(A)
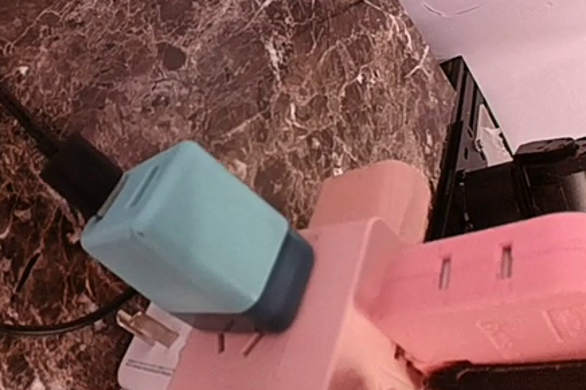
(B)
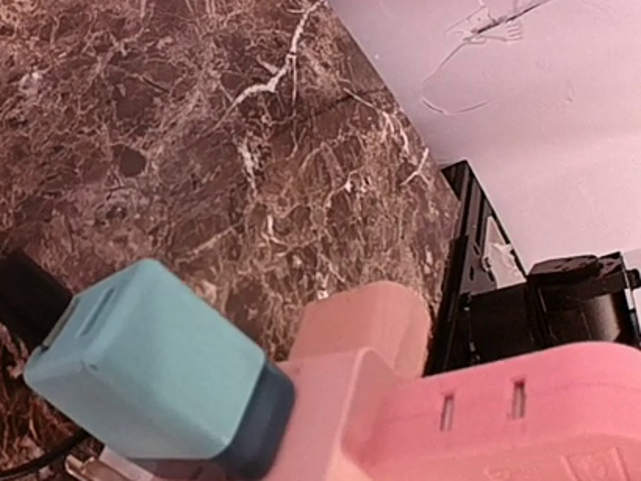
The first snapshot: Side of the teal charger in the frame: left.
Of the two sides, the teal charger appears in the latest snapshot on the left.
